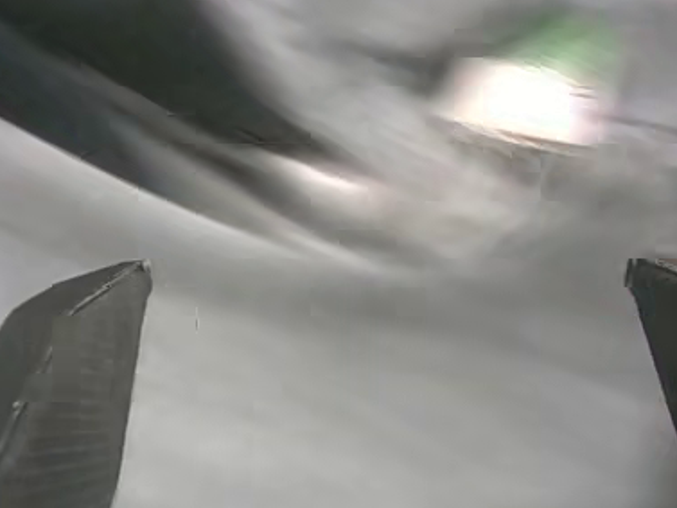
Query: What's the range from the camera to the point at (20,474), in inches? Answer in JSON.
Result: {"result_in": 2.4}
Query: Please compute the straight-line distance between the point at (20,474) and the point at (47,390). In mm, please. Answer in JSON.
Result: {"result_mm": 8}
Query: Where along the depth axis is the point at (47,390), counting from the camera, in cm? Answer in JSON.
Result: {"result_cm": 6.7}
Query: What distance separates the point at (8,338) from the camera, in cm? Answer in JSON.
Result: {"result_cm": 7.1}
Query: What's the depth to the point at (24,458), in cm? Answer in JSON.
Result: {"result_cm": 6.2}
